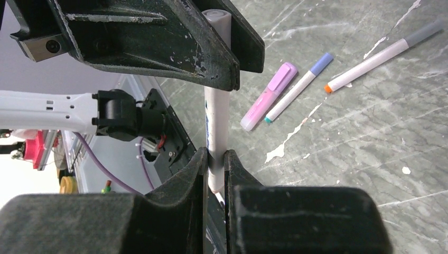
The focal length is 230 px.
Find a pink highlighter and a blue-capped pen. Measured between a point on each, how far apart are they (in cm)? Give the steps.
Pink highlighter: at (287, 72), depth ≈ 31.7 cm
Blue-capped pen: at (325, 59), depth ≈ 29.2 cm
Offset in the image plane ≈ 4.5 cm
Depth offset = 31.7 - 29.2 = 2.5 cm
Distance = sqrt(offset in the image plane^2 + depth offset^2) = sqrt(4.5^2 + 2.5^2) = 5.1 cm
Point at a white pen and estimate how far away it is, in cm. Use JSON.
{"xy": [433, 27], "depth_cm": 22.8}
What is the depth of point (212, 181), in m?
0.15
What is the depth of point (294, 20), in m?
0.34
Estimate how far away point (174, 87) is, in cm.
51.9
